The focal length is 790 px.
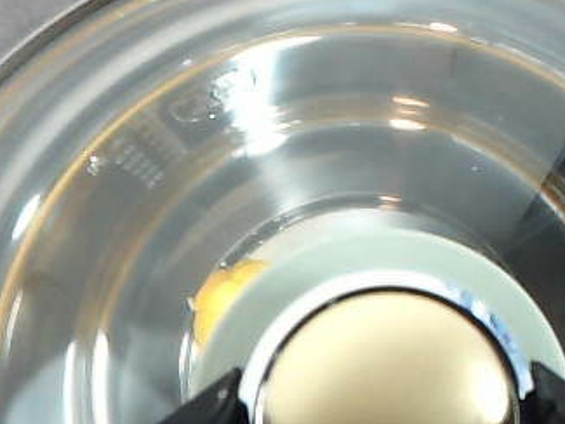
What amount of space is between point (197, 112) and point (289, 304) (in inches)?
2.88

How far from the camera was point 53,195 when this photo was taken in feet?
0.581

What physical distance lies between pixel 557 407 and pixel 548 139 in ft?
0.301

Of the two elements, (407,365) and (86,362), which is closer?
(407,365)

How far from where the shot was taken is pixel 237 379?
0.403 ft

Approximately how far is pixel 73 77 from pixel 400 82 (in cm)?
7.2

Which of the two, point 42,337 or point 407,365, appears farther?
point 42,337

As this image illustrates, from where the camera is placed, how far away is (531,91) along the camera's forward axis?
177 mm

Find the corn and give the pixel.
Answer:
(221, 303)

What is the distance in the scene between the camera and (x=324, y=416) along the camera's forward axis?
0.109 m

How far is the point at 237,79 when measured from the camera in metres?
0.183

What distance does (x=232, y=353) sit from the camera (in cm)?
12.8

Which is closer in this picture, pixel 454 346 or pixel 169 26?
pixel 454 346

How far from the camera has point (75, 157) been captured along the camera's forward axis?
17.8 cm

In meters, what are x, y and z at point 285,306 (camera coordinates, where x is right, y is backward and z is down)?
(0.001, -0.125, 0.015)

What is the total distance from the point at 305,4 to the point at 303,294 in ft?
0.257

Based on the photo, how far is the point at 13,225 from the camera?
17.4cm

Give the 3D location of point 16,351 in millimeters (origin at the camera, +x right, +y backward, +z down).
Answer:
(-56, -177, 30)
